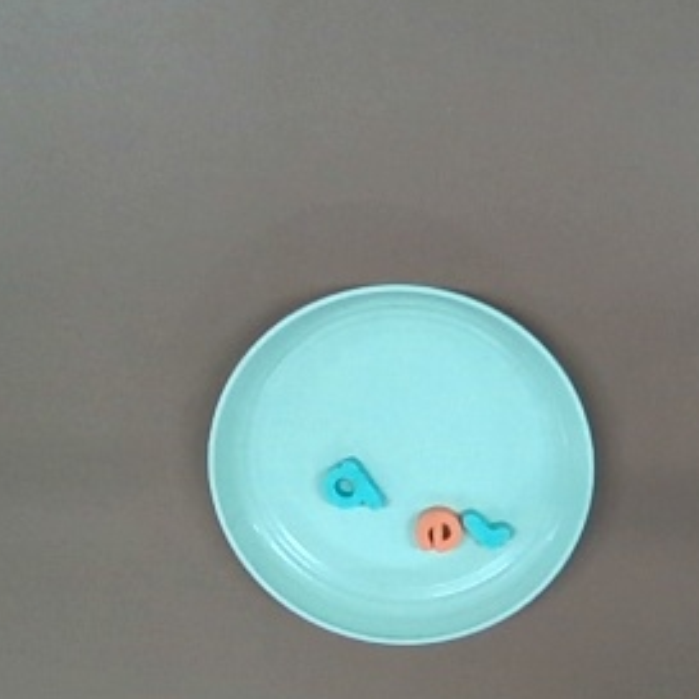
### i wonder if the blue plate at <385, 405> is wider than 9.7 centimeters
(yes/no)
Yes.

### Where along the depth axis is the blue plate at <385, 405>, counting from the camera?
Looks like 0.522 meters.

